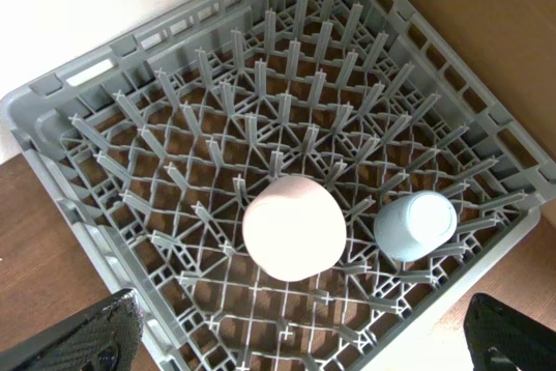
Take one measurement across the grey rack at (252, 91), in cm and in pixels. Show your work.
True size ≈ 48.9 cm
Opposite edges: (106, 284), (456, 56)
Apparent size = √((456 − 106)² + (284 − 56)²) = 418 px
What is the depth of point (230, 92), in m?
0.451
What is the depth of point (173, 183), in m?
0.446
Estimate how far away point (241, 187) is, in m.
0.416
